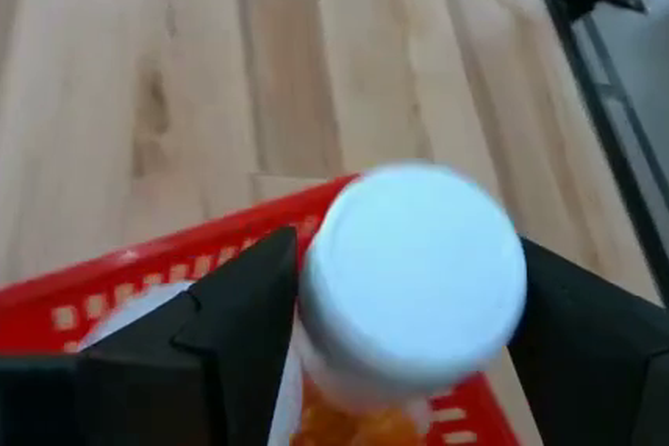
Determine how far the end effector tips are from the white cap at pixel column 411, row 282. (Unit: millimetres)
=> 29 millimetres from the fingertips.
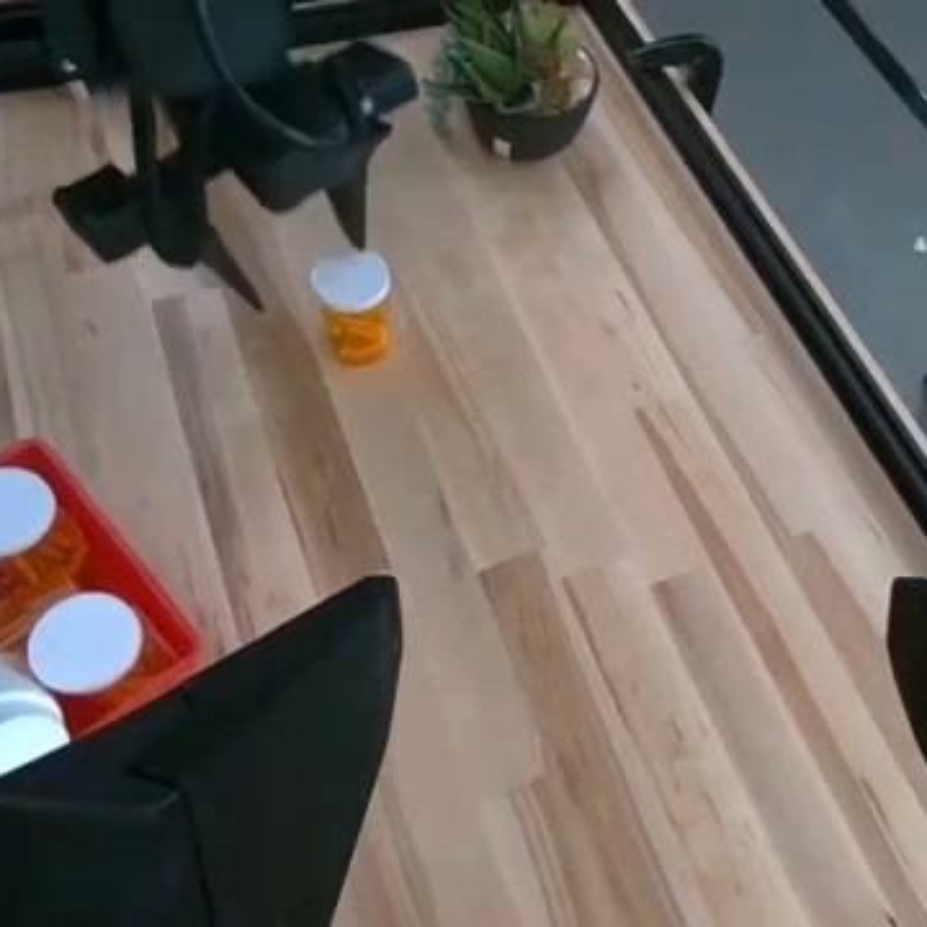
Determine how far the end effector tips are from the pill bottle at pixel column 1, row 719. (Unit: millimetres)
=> 343 millimetres from the fingertips.
